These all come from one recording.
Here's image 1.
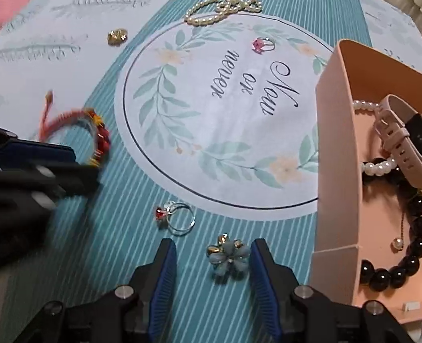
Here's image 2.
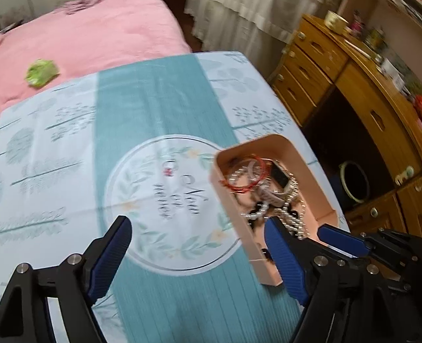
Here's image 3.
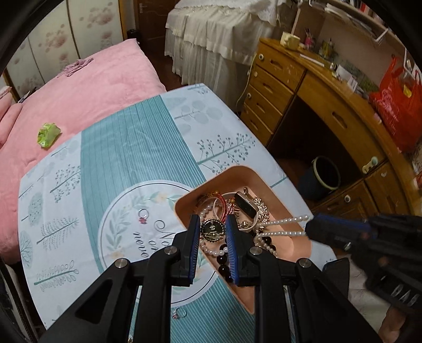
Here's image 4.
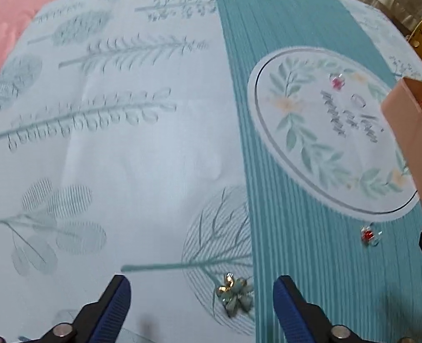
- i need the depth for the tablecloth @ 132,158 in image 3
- About 0.28 metres.
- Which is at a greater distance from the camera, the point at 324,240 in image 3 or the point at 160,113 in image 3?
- The point at 160,113 in image 3, I'd say.
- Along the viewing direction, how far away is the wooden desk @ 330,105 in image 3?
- Roughly 0.49 metres from the viewpoint.
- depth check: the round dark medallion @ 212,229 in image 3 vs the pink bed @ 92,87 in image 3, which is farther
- My answer is the pink bed.
